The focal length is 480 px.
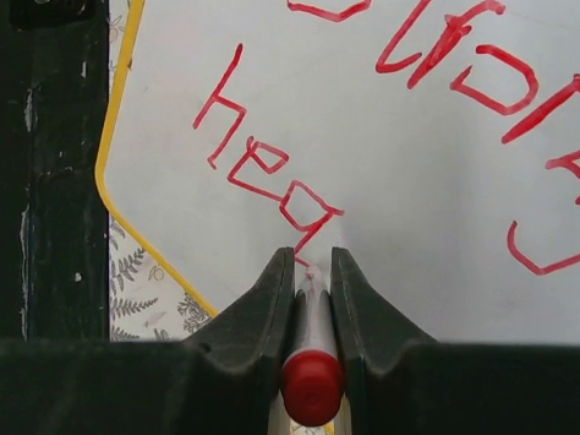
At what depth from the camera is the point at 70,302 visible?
343 millimetres

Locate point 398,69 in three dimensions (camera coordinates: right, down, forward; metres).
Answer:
(0.033, -0.045, 0.143)

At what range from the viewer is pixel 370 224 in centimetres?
17.1

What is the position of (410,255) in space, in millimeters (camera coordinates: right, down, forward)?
(42, 13, 166)

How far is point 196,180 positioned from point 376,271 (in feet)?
0.297

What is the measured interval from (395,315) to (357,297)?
13 mm

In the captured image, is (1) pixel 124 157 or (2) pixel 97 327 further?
(2) pixel 97 327

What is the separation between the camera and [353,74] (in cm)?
15.3

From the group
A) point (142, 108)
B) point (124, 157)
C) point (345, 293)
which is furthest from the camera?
point (124, 157)

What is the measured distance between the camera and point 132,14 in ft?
0.649

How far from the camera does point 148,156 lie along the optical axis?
229mm

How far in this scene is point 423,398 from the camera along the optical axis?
0.124ft

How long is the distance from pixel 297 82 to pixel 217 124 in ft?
0.147

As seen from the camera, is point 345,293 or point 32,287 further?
point 32,287

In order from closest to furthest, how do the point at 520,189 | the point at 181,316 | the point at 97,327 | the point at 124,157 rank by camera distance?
the point at 520,189 < the point at 124,157 < the point at 181,316 < the point at 97,327

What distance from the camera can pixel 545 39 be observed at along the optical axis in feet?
0.382

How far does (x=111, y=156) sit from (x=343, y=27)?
0.488 ft

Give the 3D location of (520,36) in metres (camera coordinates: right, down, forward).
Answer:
(0.060, -0.047, 0.120)

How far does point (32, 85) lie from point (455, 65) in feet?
1.107

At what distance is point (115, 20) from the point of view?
1.129 feet

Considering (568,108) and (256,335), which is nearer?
(256,335)

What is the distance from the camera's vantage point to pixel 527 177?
0.433ft

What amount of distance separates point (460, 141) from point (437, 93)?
0.016 meters
